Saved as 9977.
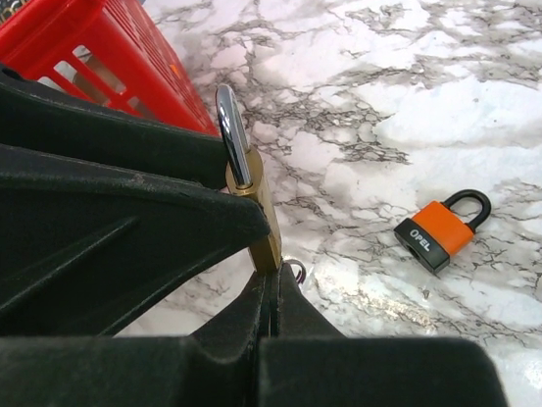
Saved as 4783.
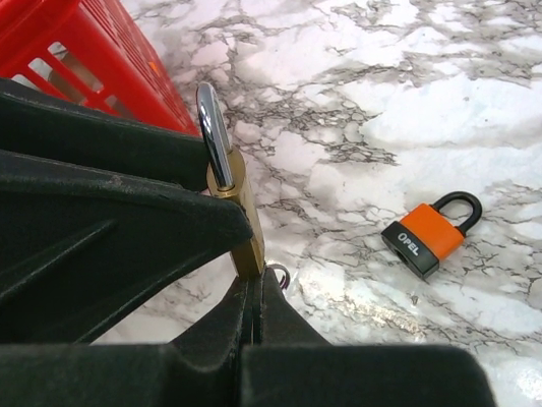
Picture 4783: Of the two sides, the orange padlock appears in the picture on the right.
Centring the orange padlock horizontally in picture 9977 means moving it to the left.
